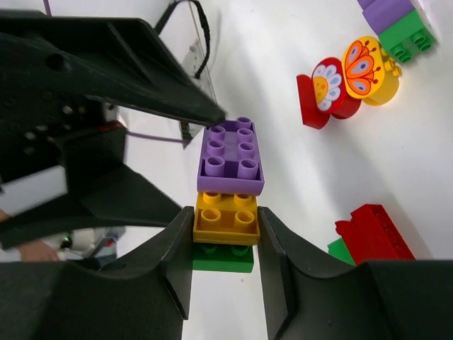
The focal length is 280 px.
Turn the photo upside down with a half-turn. Is the green brick at (x=408, y=38) then to the right or left of the purple brick at (x=230, y=169)?
Answer:
left
Considering only the green brick at (x=408, y=38) and the purple brick at (x=230, y=169), is the green brick at (x=408, y=38) in the background or the foreground?
Answer:
the background
Scanning this image right to left, as in Arabic, would you reach the green brick at (x=408, y=38) after or before the centre?
Answer:
before
